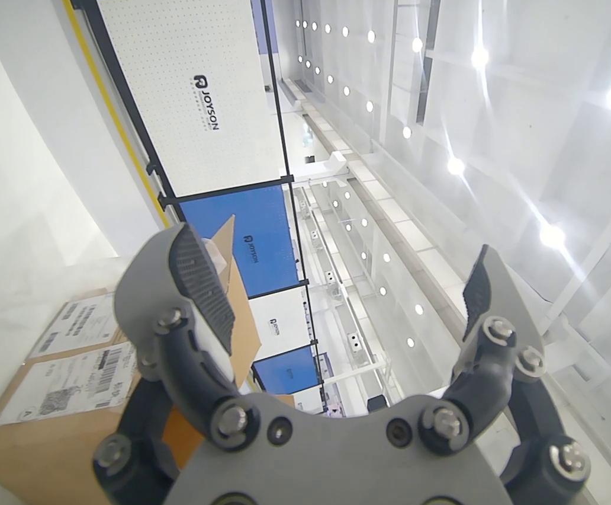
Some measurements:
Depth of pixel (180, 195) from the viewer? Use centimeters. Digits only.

261.9

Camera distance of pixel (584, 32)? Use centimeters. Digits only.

266.8

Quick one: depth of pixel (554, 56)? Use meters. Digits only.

3.115

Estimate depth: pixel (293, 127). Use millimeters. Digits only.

9259

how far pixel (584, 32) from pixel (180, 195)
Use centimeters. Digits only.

504.4

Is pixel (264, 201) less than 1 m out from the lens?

no

